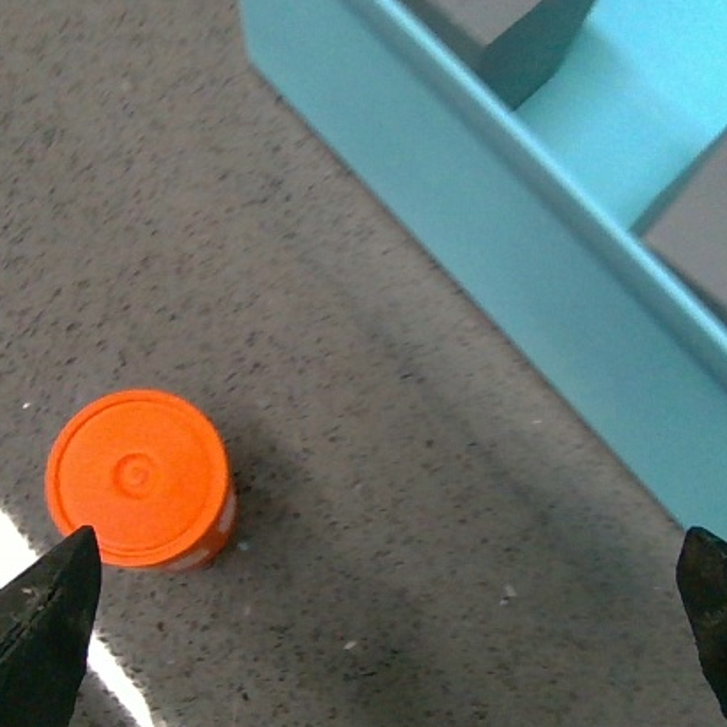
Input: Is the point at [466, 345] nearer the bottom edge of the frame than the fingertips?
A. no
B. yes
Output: A.
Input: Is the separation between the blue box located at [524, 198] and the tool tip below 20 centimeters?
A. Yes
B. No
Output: A.
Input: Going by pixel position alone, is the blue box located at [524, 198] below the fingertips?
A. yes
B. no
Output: B.
